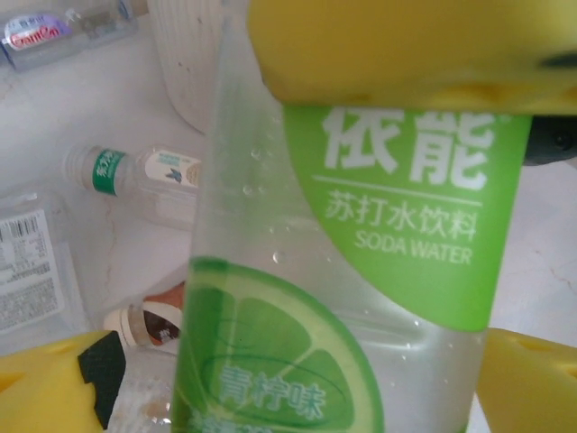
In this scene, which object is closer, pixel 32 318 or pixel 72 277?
pixel 32 318

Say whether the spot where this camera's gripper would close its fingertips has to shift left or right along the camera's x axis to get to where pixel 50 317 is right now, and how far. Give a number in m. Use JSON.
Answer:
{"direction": "left", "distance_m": 0.152}

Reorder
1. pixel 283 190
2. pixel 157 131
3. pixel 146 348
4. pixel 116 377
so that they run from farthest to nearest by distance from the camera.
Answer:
pixel 157 131 → pixel 146 348 → pixel 116 377 → pixel 283 190

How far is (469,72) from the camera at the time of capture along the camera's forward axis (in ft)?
0.13

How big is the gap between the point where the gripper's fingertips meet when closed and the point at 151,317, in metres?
0.19

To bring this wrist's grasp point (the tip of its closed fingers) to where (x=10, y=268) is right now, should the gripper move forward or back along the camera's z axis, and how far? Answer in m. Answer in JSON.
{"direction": "forward", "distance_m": 0.142}

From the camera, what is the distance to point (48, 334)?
21.6 centimetres

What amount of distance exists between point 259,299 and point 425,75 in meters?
0.04

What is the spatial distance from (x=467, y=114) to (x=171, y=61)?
1.089 feet

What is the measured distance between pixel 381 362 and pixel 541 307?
14.44 inches

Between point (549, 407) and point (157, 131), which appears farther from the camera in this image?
point (157, 131)

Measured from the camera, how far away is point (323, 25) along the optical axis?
0.161 feet

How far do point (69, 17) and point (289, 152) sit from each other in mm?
468

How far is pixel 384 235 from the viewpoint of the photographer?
0.06 metres

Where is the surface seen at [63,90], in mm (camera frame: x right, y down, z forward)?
(-255, -141, 396)

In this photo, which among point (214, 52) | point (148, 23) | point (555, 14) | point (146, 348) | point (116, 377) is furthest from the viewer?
point (148, 23)

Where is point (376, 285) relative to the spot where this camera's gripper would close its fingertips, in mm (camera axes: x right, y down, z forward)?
(14, -22, -30)

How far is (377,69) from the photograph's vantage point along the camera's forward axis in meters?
0.05

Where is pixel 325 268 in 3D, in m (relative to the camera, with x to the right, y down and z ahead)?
(0.007, 0.010, 0.065)

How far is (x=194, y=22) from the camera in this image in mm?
273

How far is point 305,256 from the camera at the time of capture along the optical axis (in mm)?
64

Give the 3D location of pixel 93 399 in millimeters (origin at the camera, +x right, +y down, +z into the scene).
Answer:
(-46, 43, 83)

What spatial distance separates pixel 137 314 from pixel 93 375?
0.18 metres

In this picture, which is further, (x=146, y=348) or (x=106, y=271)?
(x=106, y=271)

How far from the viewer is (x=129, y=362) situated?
26.1 centimetres

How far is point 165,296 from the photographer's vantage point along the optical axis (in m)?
0.26

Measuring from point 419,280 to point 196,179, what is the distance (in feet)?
0.82
